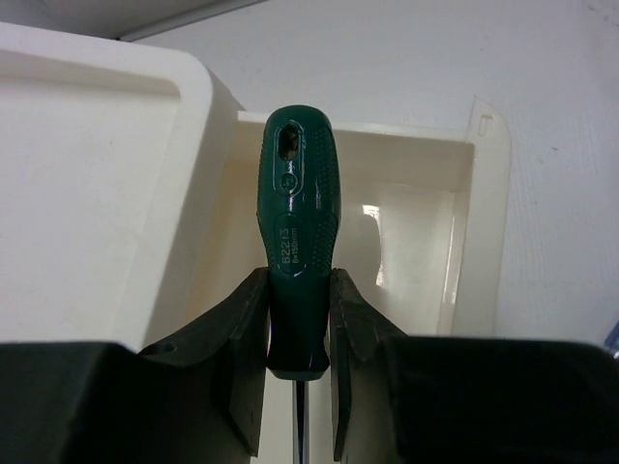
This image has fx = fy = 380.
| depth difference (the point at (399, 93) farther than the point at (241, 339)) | 31.1 cm |
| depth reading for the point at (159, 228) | 15.5 cm |
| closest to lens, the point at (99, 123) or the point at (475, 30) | the point at (99, 123) |
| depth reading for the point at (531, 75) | 35.9 cm |
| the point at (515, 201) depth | 34.1 cm |
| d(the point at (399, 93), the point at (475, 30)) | 9.8 cm |
